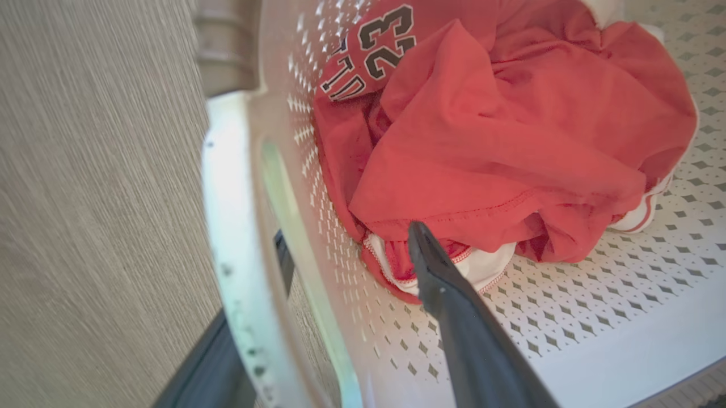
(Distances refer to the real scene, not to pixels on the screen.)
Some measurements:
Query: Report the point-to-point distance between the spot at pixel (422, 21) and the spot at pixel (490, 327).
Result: 13.9 cm.
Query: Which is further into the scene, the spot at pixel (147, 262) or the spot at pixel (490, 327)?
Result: The spot at pixel (147, 262).
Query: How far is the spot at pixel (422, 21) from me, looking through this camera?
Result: 13.7 cm.
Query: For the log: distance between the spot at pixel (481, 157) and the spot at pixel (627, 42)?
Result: 13.4 cm.
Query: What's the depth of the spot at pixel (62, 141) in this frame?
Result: 18.2 cm.
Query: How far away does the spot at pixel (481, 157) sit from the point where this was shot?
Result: 13.2 cm.
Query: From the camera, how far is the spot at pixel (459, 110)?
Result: 11.6 cm.
